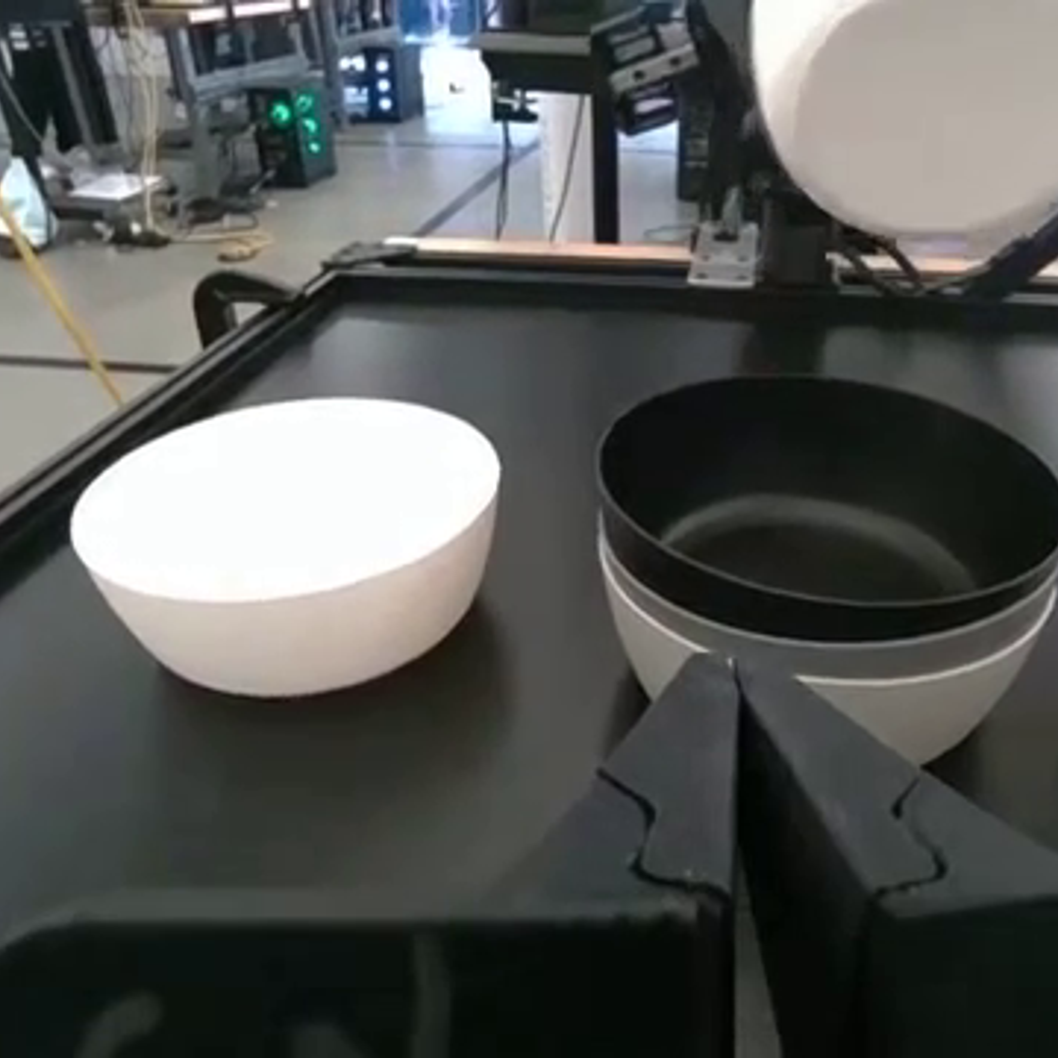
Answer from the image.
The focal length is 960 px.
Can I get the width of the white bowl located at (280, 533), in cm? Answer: About 14.6 cm
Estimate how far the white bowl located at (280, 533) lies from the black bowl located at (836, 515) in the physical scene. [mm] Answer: About 248 mm
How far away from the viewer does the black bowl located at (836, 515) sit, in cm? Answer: About 39.9 cm
